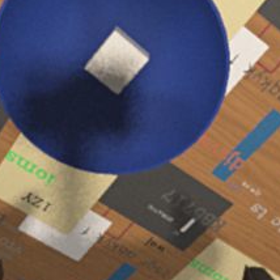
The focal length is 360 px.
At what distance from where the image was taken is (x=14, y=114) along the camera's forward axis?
1.017ft

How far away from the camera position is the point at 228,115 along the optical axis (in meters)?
0.352

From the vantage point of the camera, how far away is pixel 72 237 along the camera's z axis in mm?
425

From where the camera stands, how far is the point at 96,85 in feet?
1.099

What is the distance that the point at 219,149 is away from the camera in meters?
0.370

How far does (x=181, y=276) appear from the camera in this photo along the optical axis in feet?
1.481

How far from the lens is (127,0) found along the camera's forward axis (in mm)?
299
